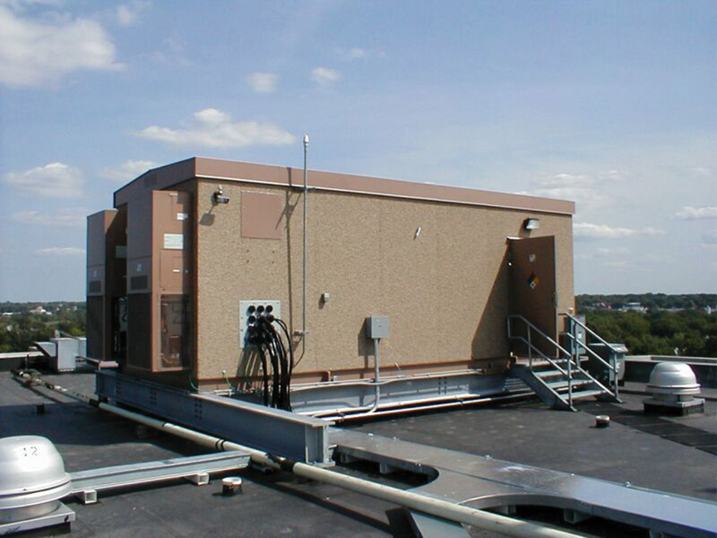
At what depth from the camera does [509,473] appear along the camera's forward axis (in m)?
5.47

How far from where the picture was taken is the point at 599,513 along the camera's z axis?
15.1 ft

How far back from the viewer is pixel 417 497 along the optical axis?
470 centimetres

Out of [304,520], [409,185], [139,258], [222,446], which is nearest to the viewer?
[304,520]

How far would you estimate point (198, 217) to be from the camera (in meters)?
8.32

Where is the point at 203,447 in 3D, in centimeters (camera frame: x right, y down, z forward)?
(-162, 186, 743)

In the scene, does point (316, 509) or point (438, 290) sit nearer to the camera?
point (316, 509)

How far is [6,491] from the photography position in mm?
4555

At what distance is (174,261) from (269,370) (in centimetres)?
182

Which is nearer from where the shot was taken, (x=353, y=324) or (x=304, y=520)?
(x=304, y=520)

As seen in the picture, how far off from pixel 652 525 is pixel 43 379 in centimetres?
1232

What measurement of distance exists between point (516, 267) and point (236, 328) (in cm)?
483

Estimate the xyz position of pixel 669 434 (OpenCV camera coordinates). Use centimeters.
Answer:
(357, 190, 817)

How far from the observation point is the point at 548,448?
7488mm

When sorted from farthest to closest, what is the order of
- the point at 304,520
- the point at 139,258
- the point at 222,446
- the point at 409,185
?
the point at 409,185 → the point at 139,258 → the point at 222,446 → the point at 304,520

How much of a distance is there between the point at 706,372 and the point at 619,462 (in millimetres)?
6466

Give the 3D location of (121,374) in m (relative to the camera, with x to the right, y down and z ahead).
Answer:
(-3.40, 1.51, 10.20)

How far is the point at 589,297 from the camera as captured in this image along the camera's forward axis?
198ft

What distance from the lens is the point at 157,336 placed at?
8.14 meters

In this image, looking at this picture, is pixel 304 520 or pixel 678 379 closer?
pixel 304 520

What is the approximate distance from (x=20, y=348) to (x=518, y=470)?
24.2 meters

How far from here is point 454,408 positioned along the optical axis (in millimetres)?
10508

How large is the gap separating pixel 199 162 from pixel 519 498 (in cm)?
532
